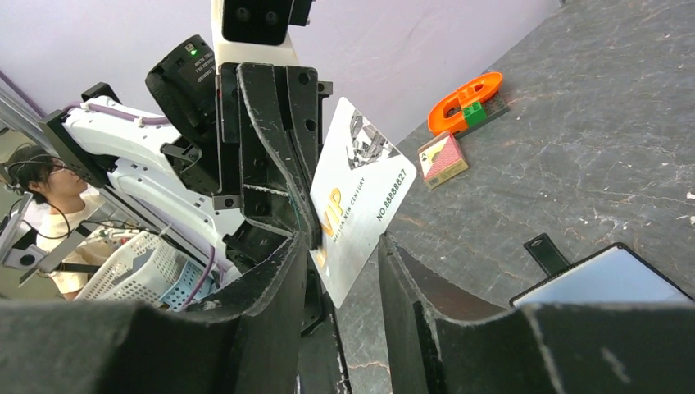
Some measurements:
Query: Which one's nearer, pixel (229, 245) or pixel (115, 336)?
Result: It's pixel (115, 336).
Query: Check the photo: how much farther is pixel (43, 167) than pixel (678, 102) in cm?
Result: Approximately 31.6 centimetres.
Query: depth from camera for pixel (456, 218)
(in cm)
Result: Maybe 45.5 centimetres.
Query: 20 centimetres: is pixel (162, 79) farther than that from the camera? True or false?
Result: true
Query: how far away is pixel (634, 43) from the camera in this shot
(in cm)
Result: 46.7 centimetres, roughly.
